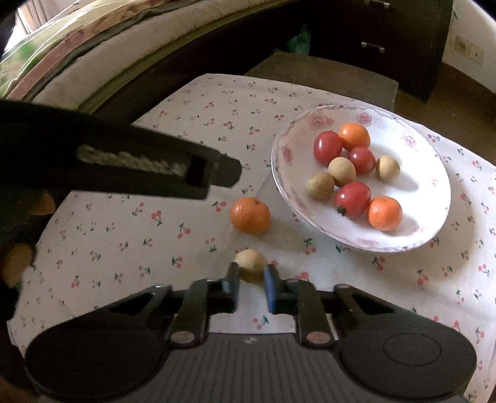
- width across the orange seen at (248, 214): 3.5 cm
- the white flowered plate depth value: 19.1 cm
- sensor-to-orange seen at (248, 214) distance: 19.2 cm
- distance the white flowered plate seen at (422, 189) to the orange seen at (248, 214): 18.3 cm
